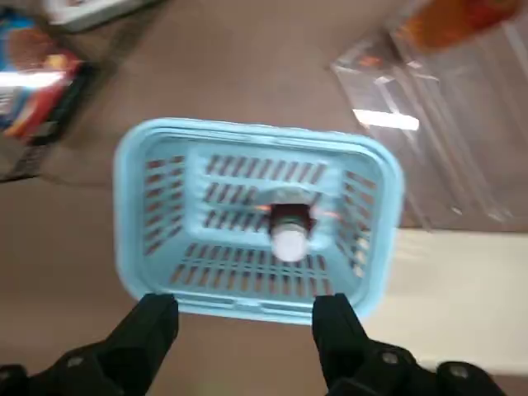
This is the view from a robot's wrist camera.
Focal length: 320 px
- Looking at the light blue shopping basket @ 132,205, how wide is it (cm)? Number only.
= 32.5
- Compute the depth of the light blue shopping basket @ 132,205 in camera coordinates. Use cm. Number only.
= 37.5
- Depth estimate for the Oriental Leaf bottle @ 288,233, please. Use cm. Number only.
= 34.5
